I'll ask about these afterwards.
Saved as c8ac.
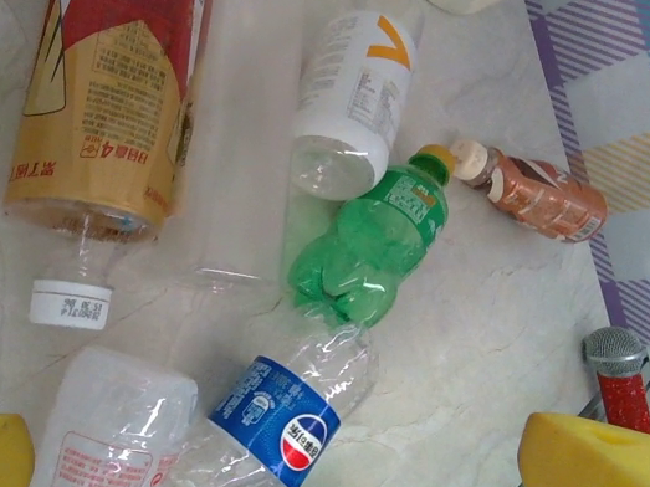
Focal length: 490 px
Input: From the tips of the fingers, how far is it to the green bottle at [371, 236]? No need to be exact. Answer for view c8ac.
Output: 20 cm
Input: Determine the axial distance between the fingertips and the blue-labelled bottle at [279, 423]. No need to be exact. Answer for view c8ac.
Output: 10 cm
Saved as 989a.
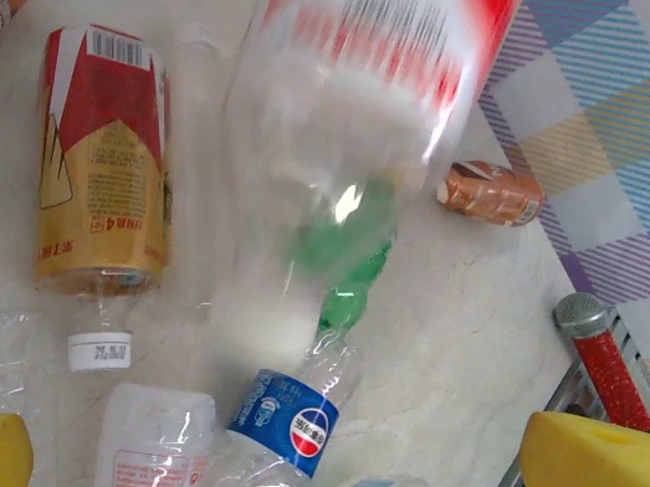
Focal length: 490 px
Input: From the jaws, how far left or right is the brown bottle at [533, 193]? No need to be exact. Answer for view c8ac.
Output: right: 22 cm
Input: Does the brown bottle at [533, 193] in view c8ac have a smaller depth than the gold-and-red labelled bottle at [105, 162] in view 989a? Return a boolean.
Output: false
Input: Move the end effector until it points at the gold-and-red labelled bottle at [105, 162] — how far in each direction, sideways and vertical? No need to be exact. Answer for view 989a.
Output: left: 8 cm, up: 1 cm
